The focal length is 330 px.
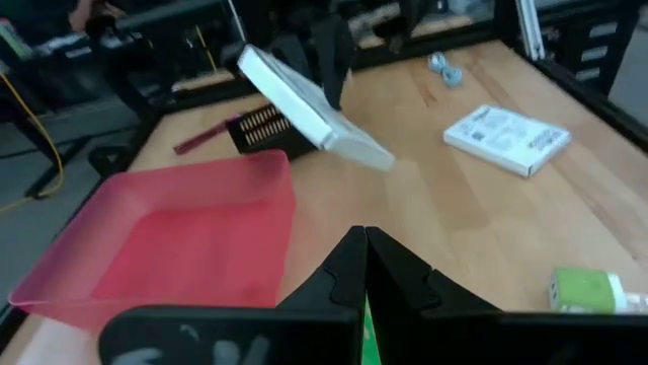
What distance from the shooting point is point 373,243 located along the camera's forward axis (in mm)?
90

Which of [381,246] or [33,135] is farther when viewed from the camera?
[33,135]

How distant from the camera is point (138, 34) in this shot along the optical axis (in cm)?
95.8

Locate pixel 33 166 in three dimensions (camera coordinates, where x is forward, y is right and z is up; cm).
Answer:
(260.3, -235.2, 15.3)

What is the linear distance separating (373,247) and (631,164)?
0.415m

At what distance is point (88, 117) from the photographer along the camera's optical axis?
10.318ft

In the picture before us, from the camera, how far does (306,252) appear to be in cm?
35.6

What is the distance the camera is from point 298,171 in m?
0.465

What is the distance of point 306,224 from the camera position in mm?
387

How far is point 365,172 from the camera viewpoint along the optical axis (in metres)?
0.432

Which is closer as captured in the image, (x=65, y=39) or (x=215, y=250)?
(x=215, y=250)

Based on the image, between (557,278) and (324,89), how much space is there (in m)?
0.241

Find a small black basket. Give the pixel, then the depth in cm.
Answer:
(265,128), 50.6 cm

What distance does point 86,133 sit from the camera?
2894mm

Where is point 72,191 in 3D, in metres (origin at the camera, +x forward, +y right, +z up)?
(2.193, -1.721, -0.036)

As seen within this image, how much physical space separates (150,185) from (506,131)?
46.8 centimetres

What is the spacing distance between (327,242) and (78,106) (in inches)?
153.52

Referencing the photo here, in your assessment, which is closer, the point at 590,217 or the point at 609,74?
the point at 590,217
